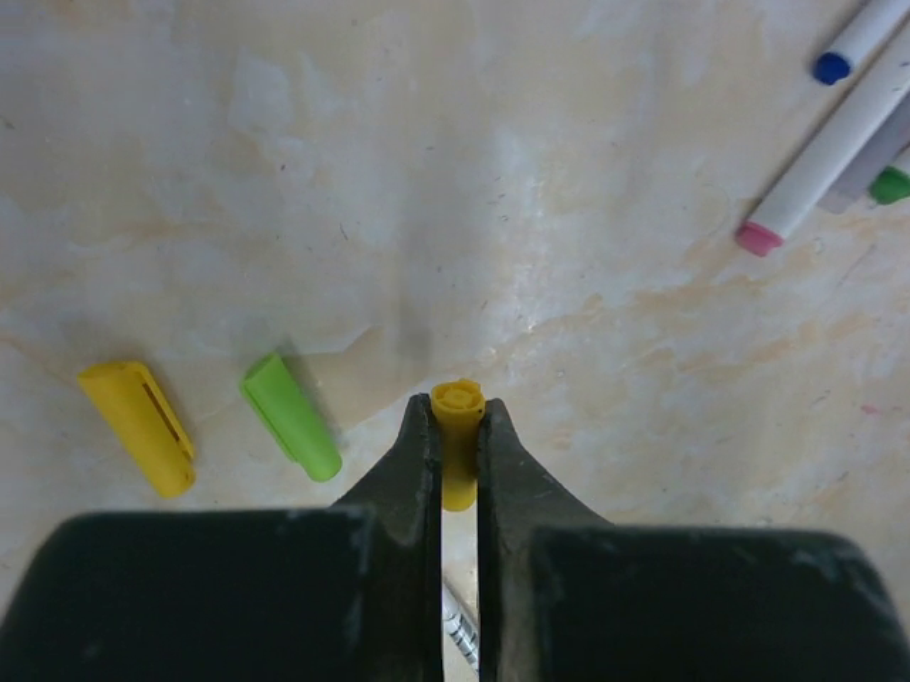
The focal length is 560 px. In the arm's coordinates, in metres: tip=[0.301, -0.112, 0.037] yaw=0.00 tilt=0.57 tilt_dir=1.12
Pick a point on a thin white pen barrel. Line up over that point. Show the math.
Thin white pen barrel: at (879, 91)
Going straight down, the gripper lands at: (444, 374)
Offset right in the picture ≈ 0.135 m
Offset up in the picture ≈ 0.081 m
Picture right, in the arm's axes = (cos(yaw), sin(yaw)) = (cos(0.00), sin(0.00)) = (1.000, 0.000)
Picture up, in the arm's axes = (-sin(yaw), cos(yaw)) = (0.000, 1.000)
Move = offset right × picture right + offset up × picture up = 0.135 × (1.000, 0.000) + 0.081 × (0.000, 1.000) = (0.135, 0.081) m
Goal = tip + move = (0.301, -0.112) + (0.135, 0.081) = (0.436, -0.031) m
Distance to move = √(0.135² + 0.081²) = 0.157 m
Lined up already (within 0.02 m)? 0.157 ≥ 0.02, so no
